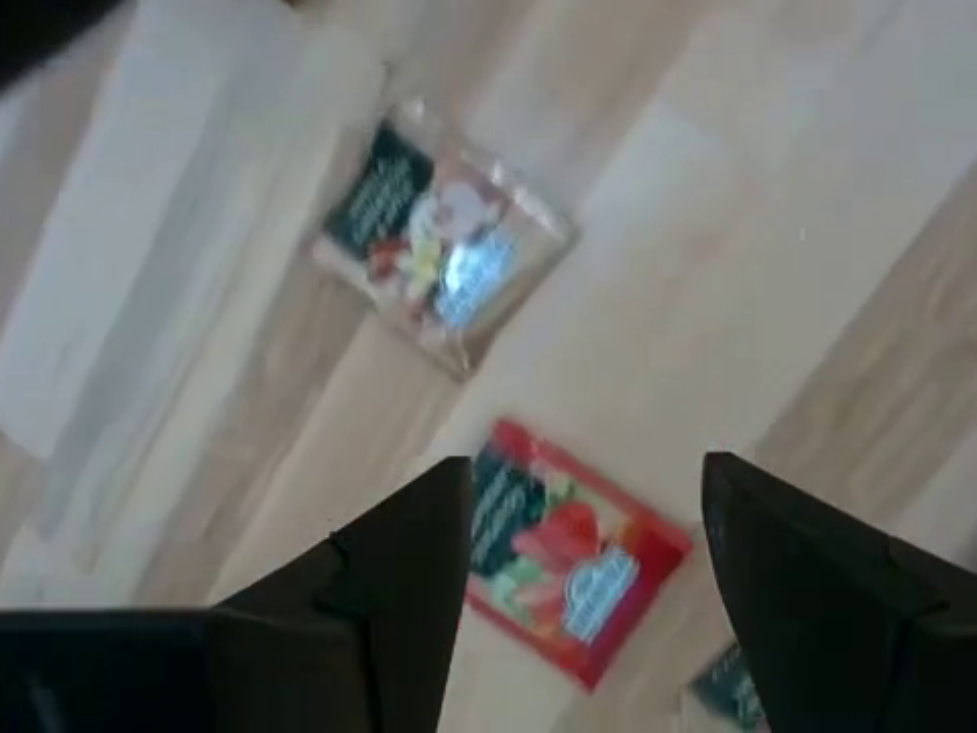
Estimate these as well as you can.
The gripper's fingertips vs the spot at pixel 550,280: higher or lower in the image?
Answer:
Lower
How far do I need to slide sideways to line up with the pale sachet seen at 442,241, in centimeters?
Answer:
Left 4.0 cm
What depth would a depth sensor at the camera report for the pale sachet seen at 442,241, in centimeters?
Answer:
21.6 cm
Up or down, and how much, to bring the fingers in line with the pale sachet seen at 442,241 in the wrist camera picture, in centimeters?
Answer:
Up 2.2 cm
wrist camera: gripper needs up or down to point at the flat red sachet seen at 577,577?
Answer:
Down
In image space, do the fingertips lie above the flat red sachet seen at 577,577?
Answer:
Yes
